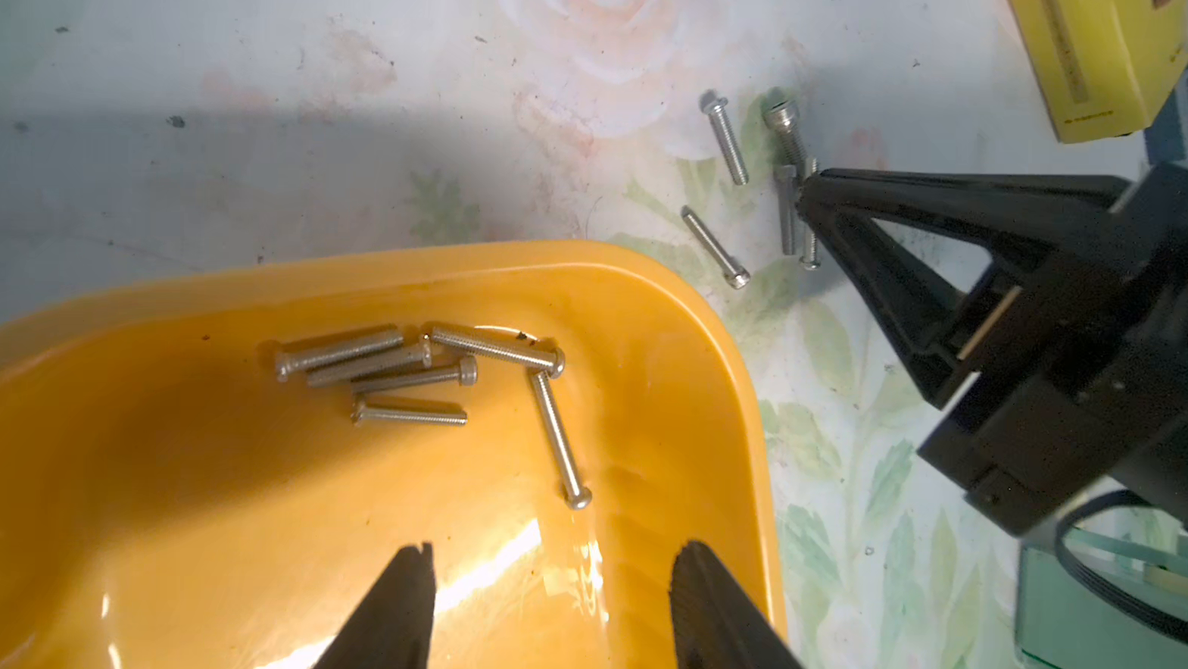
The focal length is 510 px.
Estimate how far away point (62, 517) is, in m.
0.112
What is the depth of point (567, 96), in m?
0.177
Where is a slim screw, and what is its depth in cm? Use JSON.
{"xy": [388, 339], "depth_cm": 14.4}
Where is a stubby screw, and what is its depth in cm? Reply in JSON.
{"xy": [459, 373], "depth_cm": 15.3}
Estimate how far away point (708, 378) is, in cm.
12.3
